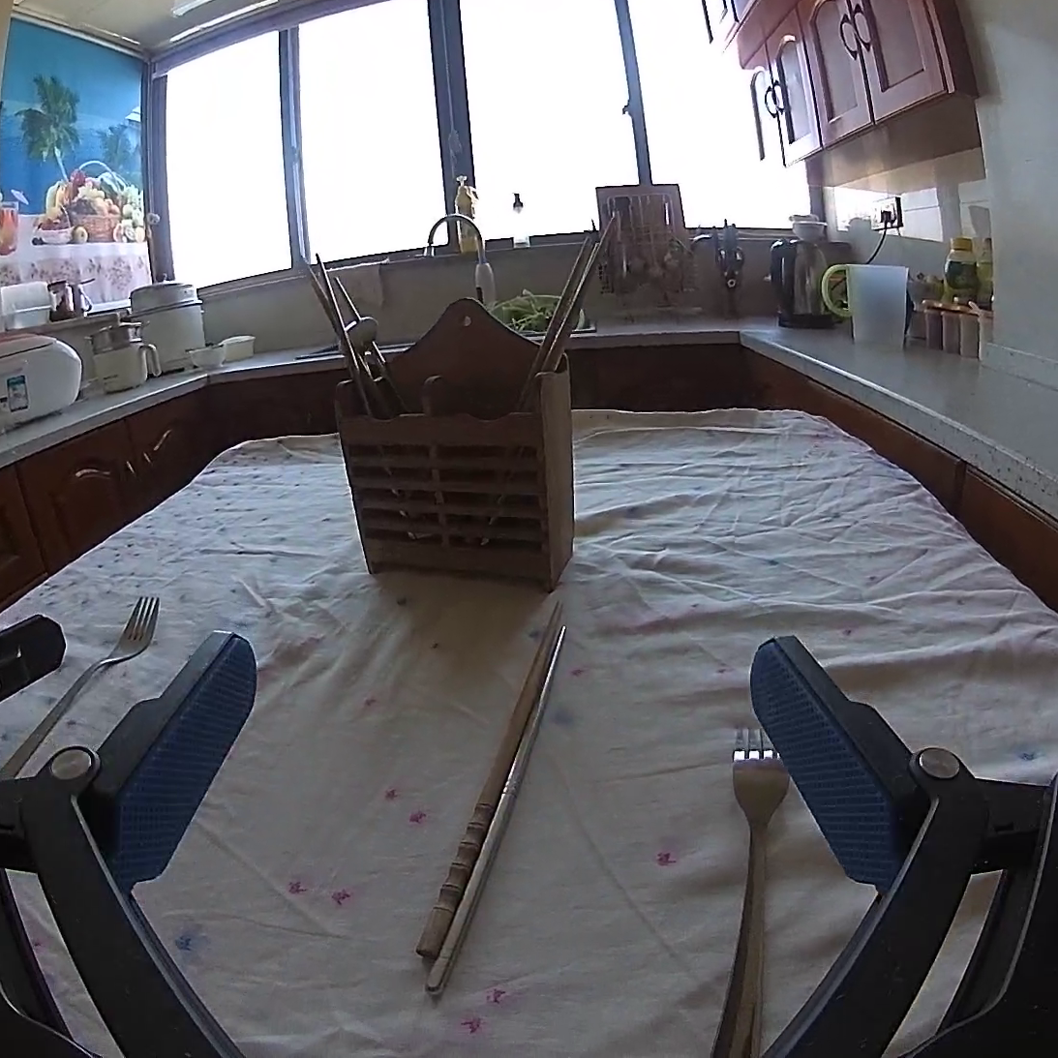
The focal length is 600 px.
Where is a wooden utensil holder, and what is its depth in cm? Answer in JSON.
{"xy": [451, 492], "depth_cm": 38.6}
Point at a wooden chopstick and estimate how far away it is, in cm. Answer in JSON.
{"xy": [451, 890], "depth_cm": 17.0}
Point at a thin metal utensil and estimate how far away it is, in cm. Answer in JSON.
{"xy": [135, 640], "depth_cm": 33.9}
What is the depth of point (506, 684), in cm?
29.2
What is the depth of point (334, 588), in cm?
40.7
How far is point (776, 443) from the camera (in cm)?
60.7
